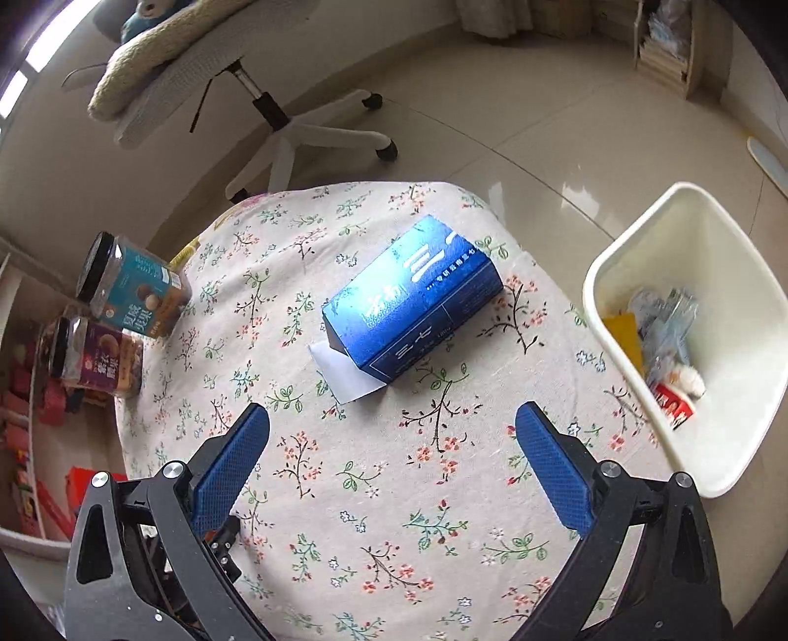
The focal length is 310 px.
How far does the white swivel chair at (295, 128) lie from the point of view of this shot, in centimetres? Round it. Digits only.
64
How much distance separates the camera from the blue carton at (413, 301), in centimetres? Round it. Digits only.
19
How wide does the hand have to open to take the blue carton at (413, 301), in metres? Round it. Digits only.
0.07
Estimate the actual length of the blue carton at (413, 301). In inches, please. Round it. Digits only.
4
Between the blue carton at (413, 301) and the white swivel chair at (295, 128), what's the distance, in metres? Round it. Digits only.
0.72
